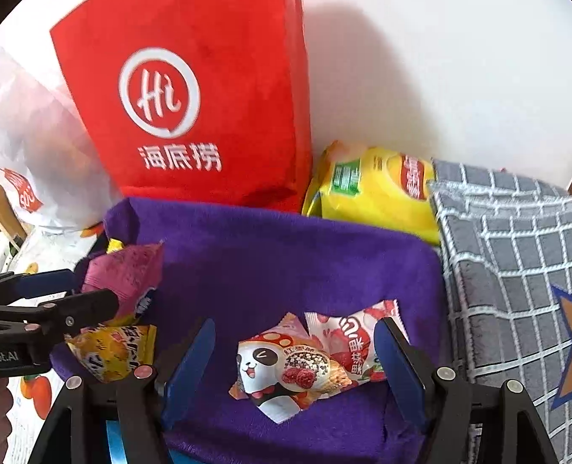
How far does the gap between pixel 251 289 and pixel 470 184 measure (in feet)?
0.800

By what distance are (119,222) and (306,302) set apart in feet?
0.737

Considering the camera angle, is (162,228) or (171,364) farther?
(162,228)

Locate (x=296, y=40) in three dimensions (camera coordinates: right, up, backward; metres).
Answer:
(0.006, 0.130, -0.142)

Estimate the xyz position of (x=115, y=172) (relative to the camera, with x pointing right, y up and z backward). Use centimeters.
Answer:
(-19.8, 7.3, -25.1)

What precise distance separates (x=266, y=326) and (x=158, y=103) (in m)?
0.204

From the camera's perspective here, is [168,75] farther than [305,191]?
No

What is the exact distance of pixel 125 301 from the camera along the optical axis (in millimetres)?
174

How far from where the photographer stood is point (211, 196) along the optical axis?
247 mm

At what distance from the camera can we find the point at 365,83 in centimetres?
24.8

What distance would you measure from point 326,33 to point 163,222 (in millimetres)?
270

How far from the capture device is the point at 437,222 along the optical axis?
7.69 inches

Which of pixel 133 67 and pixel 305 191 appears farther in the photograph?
pixel 305 191

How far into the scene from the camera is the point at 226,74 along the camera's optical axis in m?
0.152

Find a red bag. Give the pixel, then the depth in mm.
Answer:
(205, 104), 173 mm

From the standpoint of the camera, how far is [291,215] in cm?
23.4

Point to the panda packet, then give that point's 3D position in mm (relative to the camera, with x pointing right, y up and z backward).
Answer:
(285, 370), at (-1, -69, -117)

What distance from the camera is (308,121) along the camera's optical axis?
0.255 m

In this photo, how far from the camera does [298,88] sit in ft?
0.546
